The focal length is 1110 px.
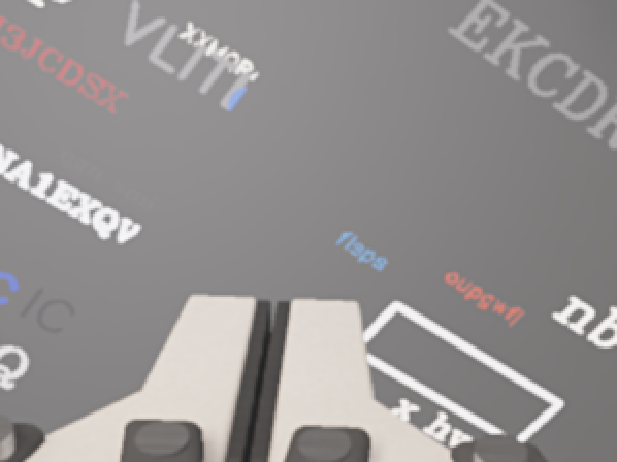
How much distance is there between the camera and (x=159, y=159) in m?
0.210

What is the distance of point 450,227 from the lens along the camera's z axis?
215 mm

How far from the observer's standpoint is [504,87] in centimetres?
19.8

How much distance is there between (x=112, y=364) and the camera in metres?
0.237

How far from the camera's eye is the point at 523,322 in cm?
22.7

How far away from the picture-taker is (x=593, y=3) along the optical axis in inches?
7.42

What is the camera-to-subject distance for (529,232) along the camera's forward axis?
0.705ft

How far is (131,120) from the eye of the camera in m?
0.205

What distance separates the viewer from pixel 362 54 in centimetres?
19.6
